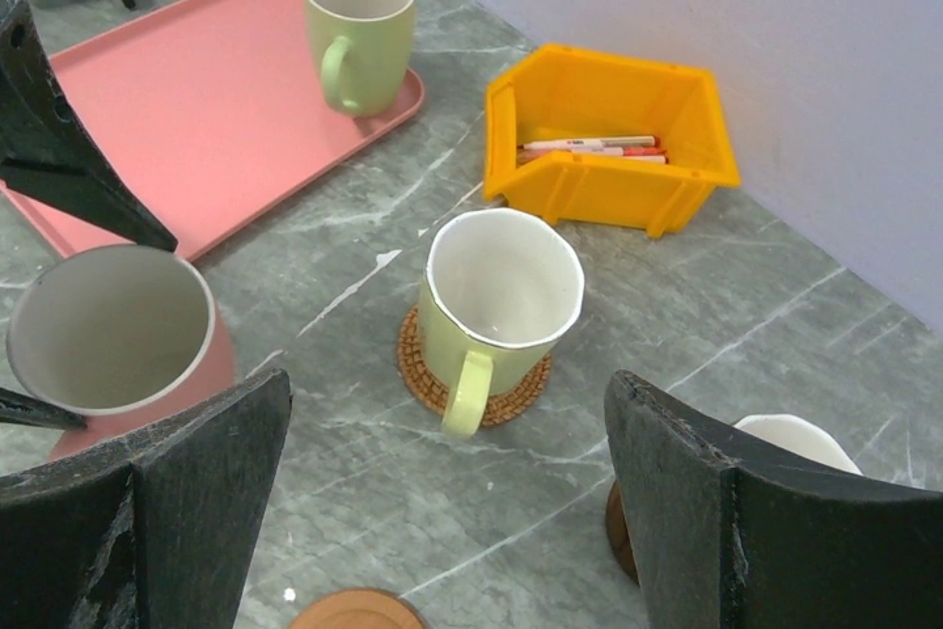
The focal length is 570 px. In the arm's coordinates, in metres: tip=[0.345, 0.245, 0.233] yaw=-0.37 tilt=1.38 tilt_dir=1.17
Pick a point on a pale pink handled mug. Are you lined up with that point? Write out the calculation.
Pale pink handled mug: at (113, 328)
Where the gripper would land if lowered straight down: (407, 520)
Gap right in the picture: about -0.153 m
Gap up in the picture: about 0.073 m
Picture right, in the arm's axes = (cos(yaw), sin(yaw)) = (cos(-0.37), sin(-0.37)) = (0.932, -0.362)
Picture up, in the arm's axes = (-sin(yaw), cos(yaw)) = (0.362, 0.932)
Move = gap right * picture right + gap up * picture up = -0.153 * (0.932, -0.362) + 0.073 * (0.362, 0.932) = (-0.116, 0.123) m
Goal = tip + move = (0.345, 0.245) + (-0.116, 0.123) = (0.229, 0.368) m
Distance to move = sqrt((-0.116)^2 + 0.123^2) = 0.169 m
Lined up (within 0.02 m)? 0.169 >= 0.02, so no
